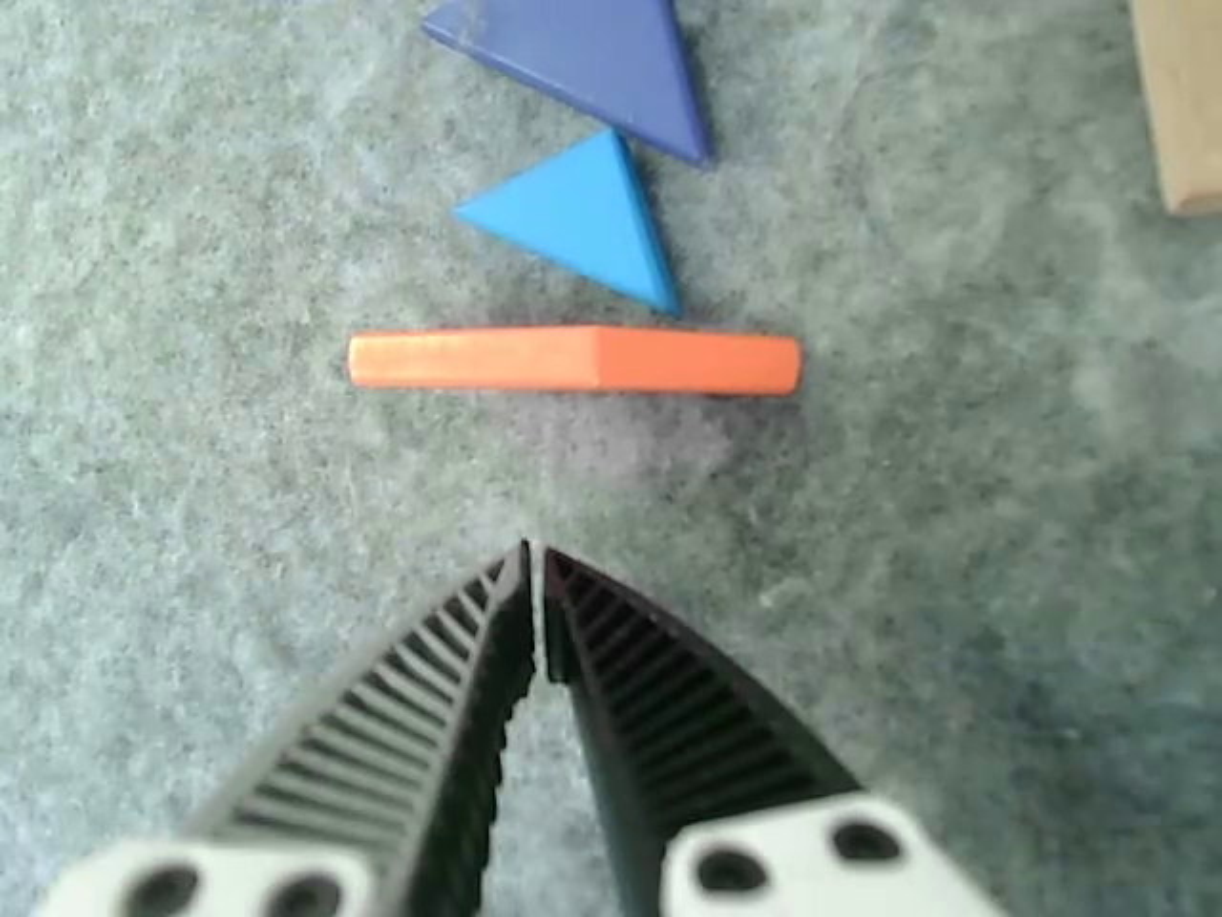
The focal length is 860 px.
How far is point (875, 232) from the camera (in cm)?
15.4
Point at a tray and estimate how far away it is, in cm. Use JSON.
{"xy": [1184, 96], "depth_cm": 12.6}
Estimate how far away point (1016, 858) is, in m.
0.143
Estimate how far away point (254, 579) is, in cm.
20.2
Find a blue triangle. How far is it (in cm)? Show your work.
Pixel: (579, 216)
Endpoints: (565, 266), (623, 139)
Apparent size = √((623 - 565)² + (266 - 139)²) = 140 px
Real size ≈ 2.6 cm
Depth = focal length · real size / apparent size = 860 · 2.6 / 140 = 16.0 cm
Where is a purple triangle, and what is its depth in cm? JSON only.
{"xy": [571, 52], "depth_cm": 16.7}
